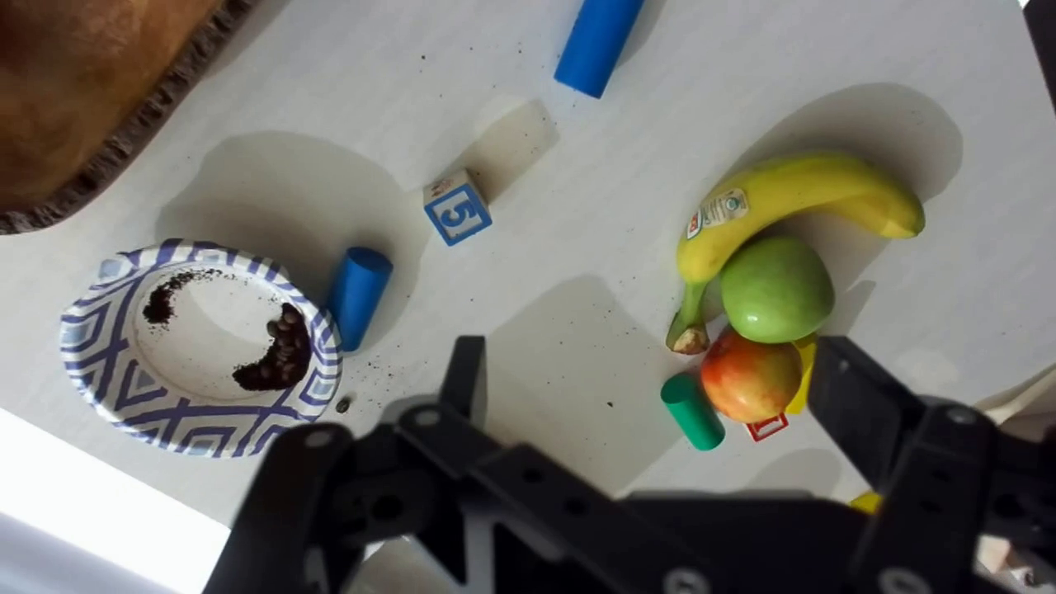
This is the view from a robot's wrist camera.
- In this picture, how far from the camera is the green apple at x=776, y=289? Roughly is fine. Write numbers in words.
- Fifteen inches.
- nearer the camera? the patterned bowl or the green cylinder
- The patterned bowl.
